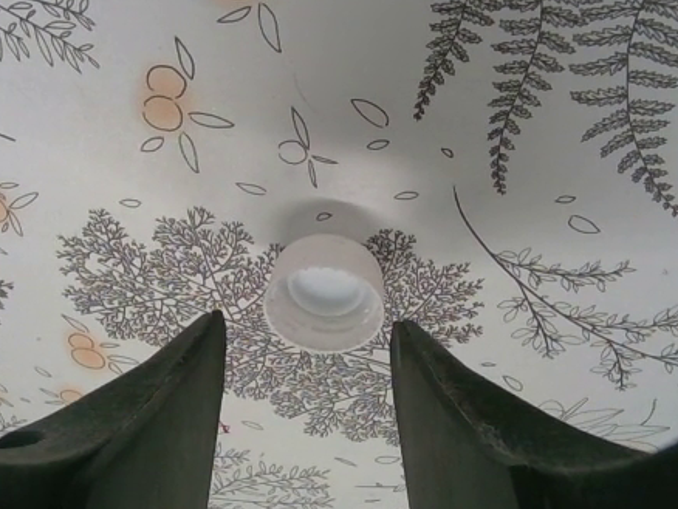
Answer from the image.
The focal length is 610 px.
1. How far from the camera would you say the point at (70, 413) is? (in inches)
3.3in
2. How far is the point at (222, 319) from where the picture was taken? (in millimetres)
144mm
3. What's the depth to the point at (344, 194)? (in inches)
5.9in
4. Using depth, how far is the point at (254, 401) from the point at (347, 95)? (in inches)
4.4in
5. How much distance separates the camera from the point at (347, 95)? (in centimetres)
13.4cm
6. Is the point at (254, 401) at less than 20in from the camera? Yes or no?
Yes
